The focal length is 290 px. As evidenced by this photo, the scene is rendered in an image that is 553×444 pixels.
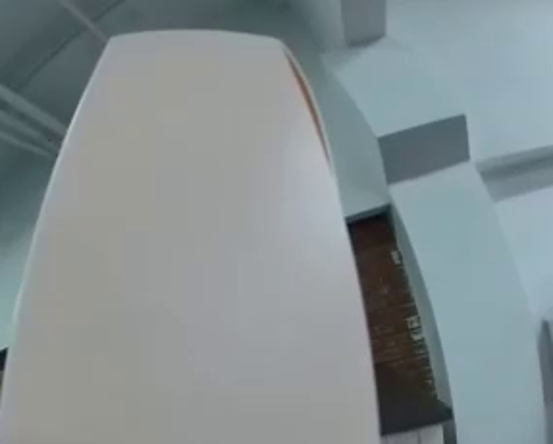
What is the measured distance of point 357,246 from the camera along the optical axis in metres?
1.50

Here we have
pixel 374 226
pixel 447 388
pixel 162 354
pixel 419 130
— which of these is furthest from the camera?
pixel 374 226

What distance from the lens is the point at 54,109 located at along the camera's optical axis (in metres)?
2.06

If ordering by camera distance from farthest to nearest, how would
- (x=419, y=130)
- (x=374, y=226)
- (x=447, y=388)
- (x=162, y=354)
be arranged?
(x=374, y=226), (x=419, y=130), (x=447, y=388), (x=162, y=354)

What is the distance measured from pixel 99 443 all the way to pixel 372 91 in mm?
1522

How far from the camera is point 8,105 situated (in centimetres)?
163.8

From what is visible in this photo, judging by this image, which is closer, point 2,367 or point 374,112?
point 374,112

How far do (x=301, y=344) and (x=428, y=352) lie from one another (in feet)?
4.93

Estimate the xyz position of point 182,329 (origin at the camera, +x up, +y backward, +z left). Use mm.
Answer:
(-22, -56, 20)

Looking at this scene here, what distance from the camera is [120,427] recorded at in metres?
0.04

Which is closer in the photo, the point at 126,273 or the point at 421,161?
the point at 126,273

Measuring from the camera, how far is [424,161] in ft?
4.39

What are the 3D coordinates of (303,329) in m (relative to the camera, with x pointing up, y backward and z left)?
(-0.024, -0.065, -0.007)

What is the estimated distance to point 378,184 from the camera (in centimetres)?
143.4

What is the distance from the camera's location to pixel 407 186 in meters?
1.35

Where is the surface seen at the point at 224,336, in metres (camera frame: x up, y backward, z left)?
(-0.024, -0.058, 0.010)

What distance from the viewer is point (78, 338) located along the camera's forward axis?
48 millimetres

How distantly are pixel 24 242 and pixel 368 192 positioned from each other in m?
2.49

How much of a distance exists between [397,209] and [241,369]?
1382mm

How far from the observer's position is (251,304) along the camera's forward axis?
65 millimetres

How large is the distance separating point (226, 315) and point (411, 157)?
4.680 ft

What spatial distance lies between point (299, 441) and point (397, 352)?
1466 mm
